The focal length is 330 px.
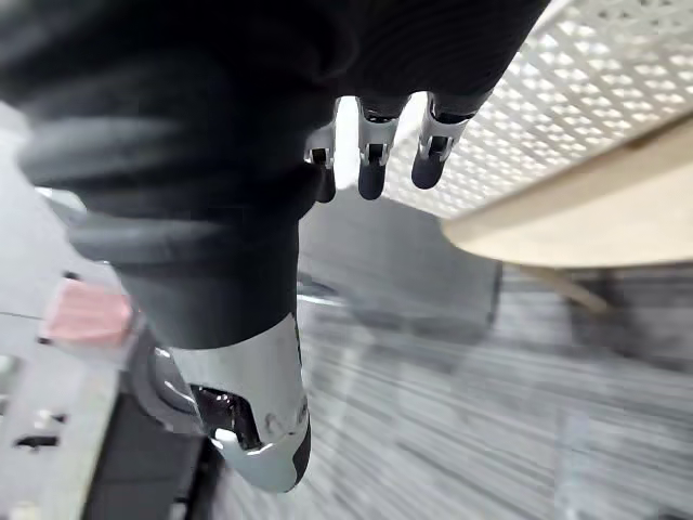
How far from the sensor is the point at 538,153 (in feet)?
0.781

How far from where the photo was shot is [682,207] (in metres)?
0.208

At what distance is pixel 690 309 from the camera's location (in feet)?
1.571

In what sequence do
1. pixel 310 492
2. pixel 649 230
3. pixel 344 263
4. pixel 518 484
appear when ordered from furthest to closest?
pixel 310 492, pixel 518 484, pixel 344 263, pixel 649 230

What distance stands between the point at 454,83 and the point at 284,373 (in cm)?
7.2

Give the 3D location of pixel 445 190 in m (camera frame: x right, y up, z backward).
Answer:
(0.098, 0.074, -0.292)

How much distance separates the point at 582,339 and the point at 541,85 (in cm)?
57.1

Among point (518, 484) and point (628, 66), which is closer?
point (628, 66)

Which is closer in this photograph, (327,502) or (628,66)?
(628,66)

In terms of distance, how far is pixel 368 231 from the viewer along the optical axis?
550 mm

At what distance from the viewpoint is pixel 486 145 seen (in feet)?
0.777

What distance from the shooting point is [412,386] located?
0.921 m

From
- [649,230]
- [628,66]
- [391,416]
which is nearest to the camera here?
[628,66]

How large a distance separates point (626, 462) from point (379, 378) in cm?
62.7

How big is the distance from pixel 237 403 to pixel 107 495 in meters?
1.848

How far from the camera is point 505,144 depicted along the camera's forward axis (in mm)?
234

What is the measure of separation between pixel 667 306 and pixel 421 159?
23.87 inches

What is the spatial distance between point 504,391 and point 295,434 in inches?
29.57

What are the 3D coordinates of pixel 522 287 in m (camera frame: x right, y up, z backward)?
(0.410, -0.031, -0.722)

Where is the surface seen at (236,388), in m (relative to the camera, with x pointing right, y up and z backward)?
(-0.020, -0.023, -0.066)

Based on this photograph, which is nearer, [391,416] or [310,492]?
[391,416]

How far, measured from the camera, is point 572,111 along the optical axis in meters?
0.203

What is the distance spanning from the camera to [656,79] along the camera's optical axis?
18.0 cm
